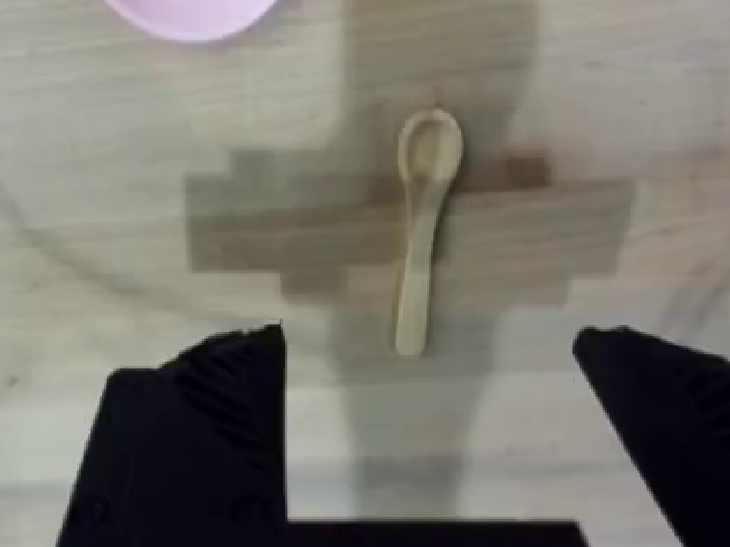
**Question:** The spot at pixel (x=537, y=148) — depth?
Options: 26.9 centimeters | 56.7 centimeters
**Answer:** 26.9 centimeters

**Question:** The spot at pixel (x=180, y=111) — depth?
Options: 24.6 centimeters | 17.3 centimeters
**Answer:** 24.6 centimeters

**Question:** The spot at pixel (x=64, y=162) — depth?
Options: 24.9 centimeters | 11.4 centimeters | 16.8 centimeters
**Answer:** 24.9 centimeters

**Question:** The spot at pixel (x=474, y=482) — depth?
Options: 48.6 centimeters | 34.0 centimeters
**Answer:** 34.0 centimeters

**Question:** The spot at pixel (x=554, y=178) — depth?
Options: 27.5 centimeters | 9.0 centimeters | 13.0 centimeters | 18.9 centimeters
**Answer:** 27.5 centimeters

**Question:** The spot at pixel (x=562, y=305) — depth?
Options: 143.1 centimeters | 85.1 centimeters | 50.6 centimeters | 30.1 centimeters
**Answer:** 30.1 centimeters

